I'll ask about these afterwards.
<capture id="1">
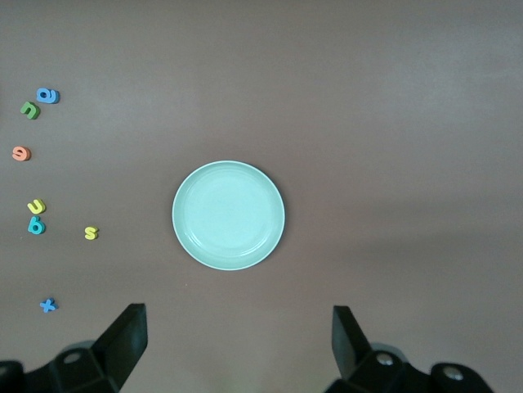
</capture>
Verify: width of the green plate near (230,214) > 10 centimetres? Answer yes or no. Yes
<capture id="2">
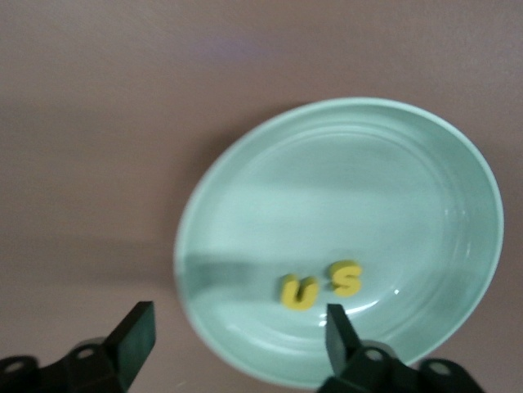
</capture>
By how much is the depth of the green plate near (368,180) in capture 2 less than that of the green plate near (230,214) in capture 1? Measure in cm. 38.1 centimetres
